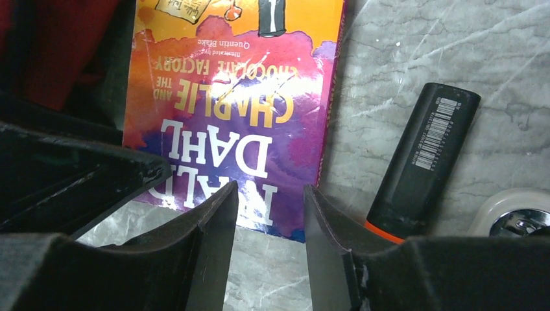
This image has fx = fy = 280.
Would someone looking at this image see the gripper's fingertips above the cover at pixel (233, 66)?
No.
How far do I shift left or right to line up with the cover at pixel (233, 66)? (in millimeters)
21 mm to the left.
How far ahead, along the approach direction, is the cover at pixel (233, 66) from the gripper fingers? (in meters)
About 0.059 m.
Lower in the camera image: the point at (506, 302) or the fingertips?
The point at (506, 302).
